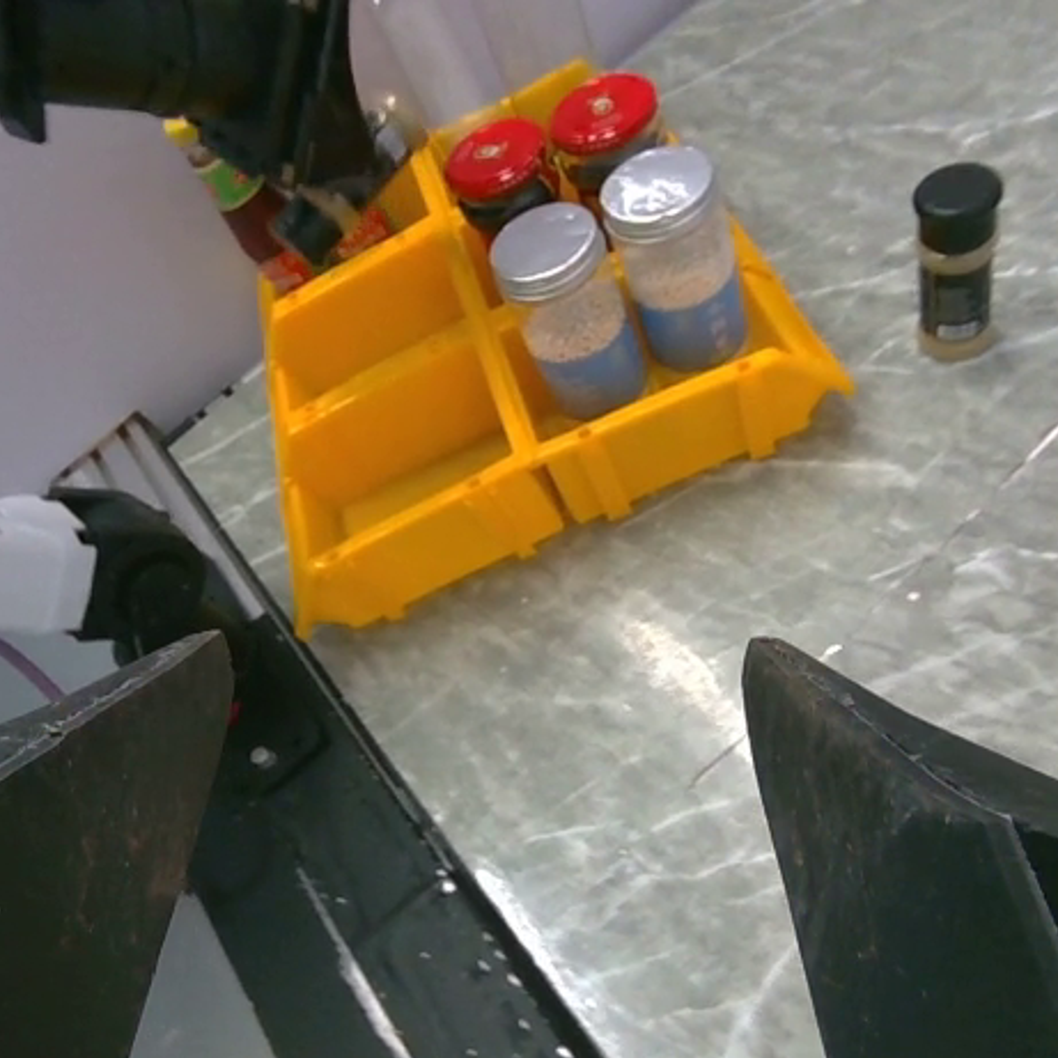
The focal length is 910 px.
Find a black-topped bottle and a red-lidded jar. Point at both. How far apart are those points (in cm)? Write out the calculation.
Black-topped bottle: at (958, 200), depth ≈ 43.4 cm
Red-lidded jar: at (499, 170), depth ≈ 52.8 cm
Difference in the image plane ≈ 23.0 cm
Depth difference = 52.8 − 43.4 = 9.4 cm
Distance = √(difference in the image plane² + depth difference²) = √(23.0² + 9.4²) = 24.8 cm
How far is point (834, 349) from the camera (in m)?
0.545
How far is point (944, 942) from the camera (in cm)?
7.8
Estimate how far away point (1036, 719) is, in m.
0.396
